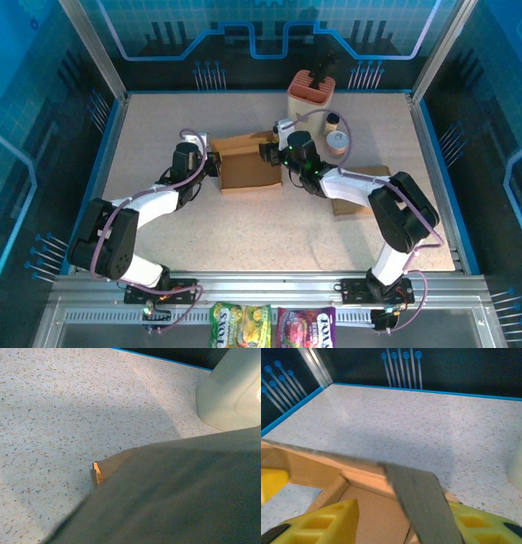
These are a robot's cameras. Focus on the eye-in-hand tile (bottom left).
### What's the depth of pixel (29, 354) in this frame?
27.6 centimeters

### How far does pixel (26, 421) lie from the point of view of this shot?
21.1 centimeters

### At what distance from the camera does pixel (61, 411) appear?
23.7 centimeters

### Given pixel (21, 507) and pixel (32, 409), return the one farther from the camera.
Pixel (32, 409)

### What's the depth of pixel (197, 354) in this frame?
46.8 centimeters

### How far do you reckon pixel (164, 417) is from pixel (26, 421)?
22.6 centimeters

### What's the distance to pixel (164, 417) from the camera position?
30.4 centimeters

